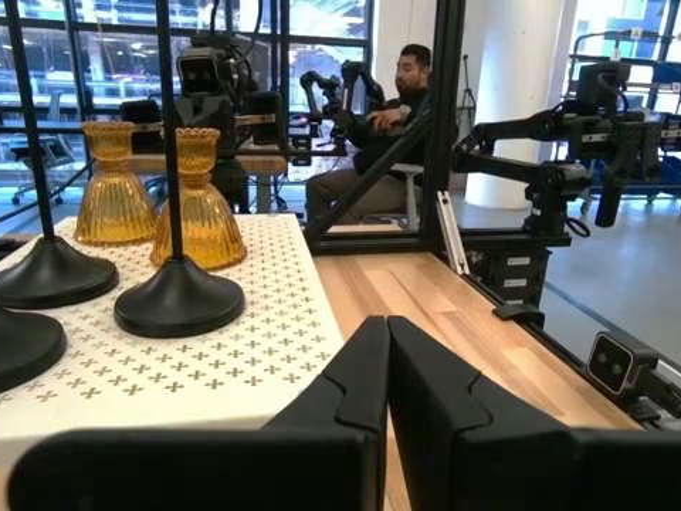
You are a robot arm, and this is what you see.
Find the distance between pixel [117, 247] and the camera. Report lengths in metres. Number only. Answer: 0.376
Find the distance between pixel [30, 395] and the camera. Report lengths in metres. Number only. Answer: 0.187
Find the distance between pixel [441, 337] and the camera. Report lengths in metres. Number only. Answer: 0.580
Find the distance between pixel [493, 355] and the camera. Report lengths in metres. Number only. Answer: 0.540
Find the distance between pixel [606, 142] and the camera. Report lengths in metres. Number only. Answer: 0.823
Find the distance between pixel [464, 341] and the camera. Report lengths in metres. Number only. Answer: 0.573
